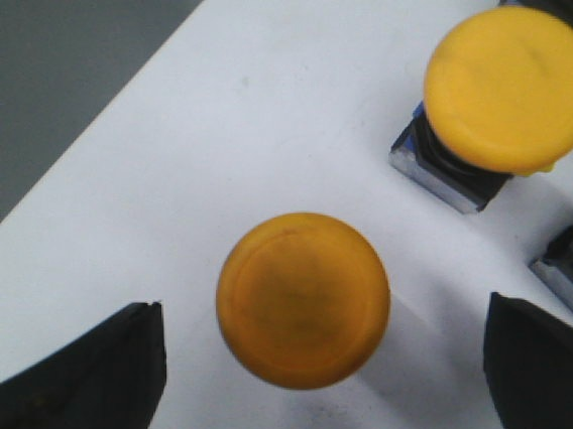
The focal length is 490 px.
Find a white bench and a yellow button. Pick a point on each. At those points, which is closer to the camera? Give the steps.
White bench: at (253, 111), depth: about 19.0 cm
Yellow button: at (304, 298), depth: about 10.5 cm
Comparison: 10.5 < 19.0
Closer: yellow button
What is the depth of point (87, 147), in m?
0.191
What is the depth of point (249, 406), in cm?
17.6
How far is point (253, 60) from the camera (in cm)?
19.2
